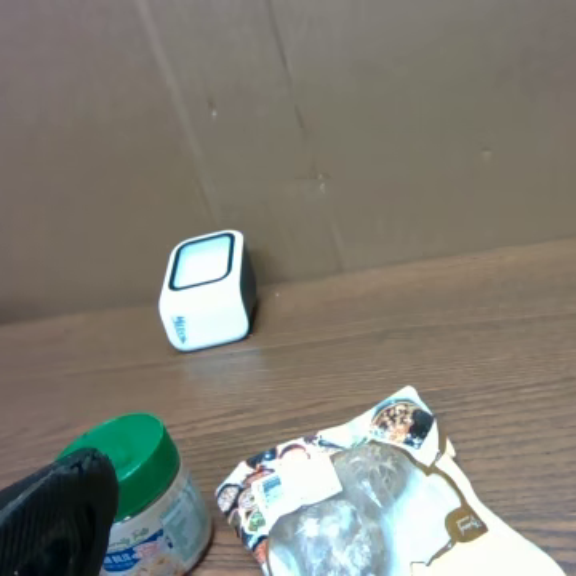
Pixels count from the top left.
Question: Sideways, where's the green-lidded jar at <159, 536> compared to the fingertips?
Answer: 4.5 inches to the left

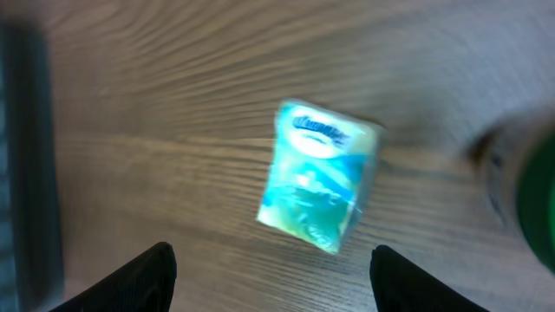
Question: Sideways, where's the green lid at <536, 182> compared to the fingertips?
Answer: 5.0 inches to the right

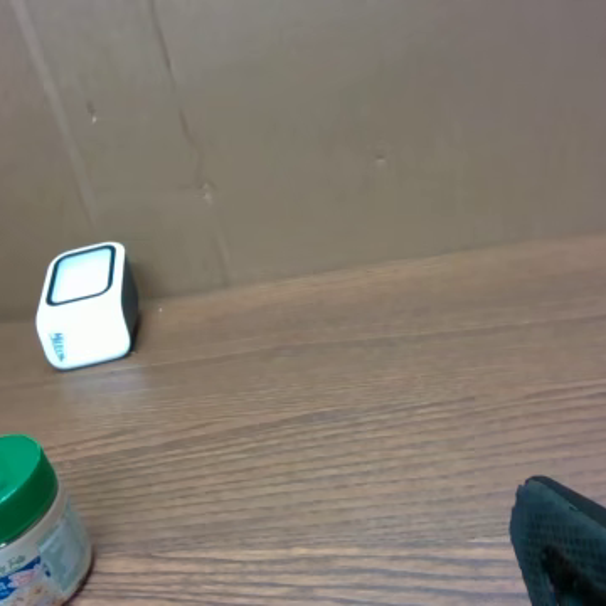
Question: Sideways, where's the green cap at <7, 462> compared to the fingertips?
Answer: 5.3 inches to the left

